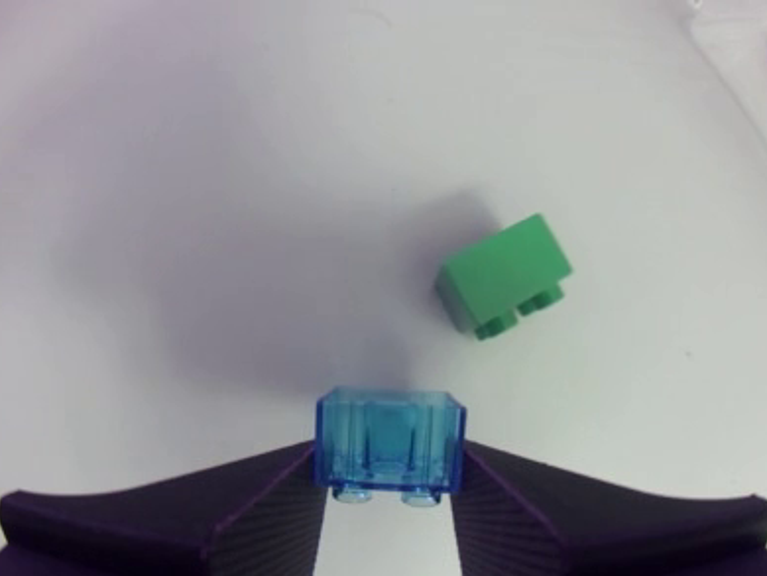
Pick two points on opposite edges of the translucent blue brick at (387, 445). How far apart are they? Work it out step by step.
True size ≈ 3.1 cm
Edge pixels: (315, 442), (463, 450)
Size in the image = √((463 − 315)² + (450 − 442)²) = 148 px
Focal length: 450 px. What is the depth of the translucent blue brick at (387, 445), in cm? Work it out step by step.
Distance = focal length × true size / size in the image = 450 × 3.1 / 148 = 9.4 cm
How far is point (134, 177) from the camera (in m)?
0.150
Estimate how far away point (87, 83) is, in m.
0.156
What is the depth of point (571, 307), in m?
0.144
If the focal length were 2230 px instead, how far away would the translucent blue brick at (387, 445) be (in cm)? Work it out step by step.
Distance = focal length × true size / size in the image = 2230 × 3.1 / 148 = 46.7 cm
